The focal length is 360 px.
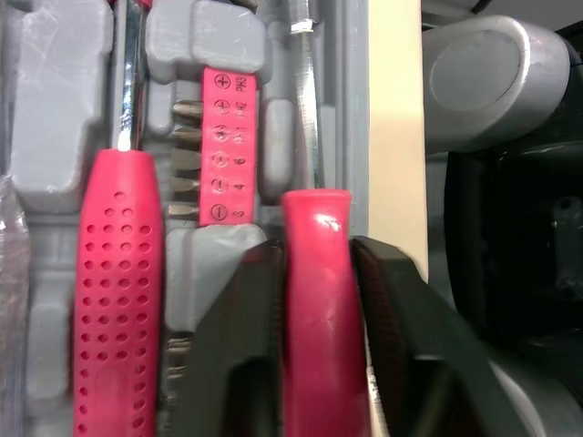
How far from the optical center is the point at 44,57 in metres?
0.094

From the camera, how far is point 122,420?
0.096 metres

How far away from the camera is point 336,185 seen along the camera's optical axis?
0.369 ft

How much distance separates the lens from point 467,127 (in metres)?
0.243

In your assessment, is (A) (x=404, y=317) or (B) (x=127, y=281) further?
(B) (x=127, y=281)

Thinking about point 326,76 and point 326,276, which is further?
point 326,76

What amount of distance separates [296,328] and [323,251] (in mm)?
19

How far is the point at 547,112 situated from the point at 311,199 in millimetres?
214

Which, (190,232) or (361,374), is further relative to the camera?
(190,232)

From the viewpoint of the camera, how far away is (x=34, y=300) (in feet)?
0.311

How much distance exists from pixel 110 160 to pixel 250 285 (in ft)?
0.182

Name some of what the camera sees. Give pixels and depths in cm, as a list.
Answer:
- pink-handled driver (316, 301): 8.4 cm
- bit holder (225, 145): 10.5 cm

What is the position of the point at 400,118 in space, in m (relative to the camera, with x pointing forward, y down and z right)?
(0.134, -0.038, 0.044)

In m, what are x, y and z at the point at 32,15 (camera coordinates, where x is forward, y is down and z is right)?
(0.093, -0.053, -0.066)

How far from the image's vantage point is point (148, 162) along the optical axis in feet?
0.330

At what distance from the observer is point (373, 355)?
0.254ft

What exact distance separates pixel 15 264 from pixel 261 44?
91mm

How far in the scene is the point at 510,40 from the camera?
0.215 m
